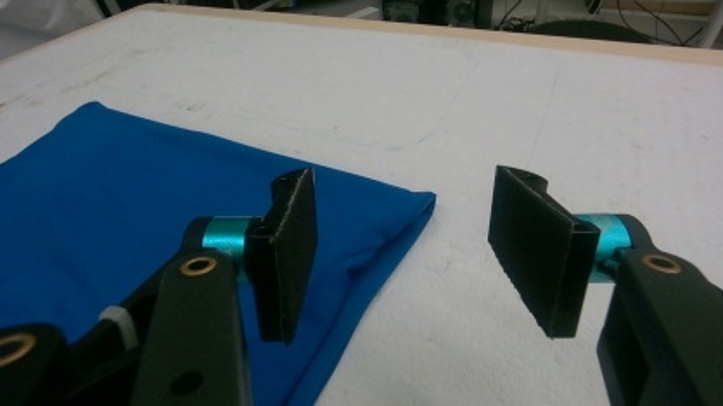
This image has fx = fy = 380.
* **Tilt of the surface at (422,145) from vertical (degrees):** 90
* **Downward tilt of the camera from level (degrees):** 45
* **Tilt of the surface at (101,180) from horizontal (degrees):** 4
